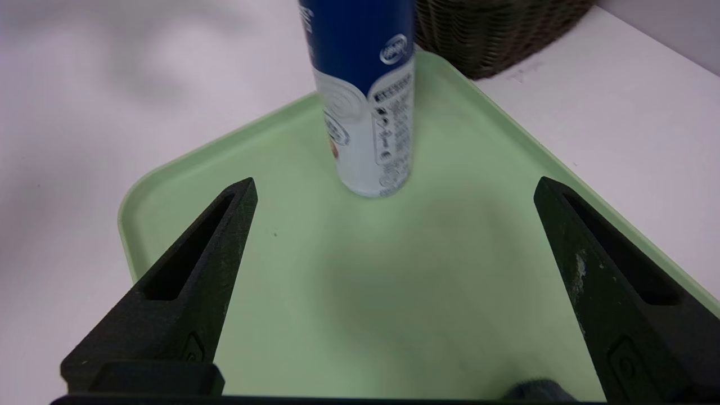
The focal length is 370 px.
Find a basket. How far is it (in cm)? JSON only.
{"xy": [484, 32], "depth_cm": 24.1}
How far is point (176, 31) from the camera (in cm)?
36.9
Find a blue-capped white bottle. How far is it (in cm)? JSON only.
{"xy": [358, 30], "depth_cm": 13.5}
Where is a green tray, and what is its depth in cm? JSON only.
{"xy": [401, 302], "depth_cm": 21.3}
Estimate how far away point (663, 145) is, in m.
0.257
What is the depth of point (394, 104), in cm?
17.2
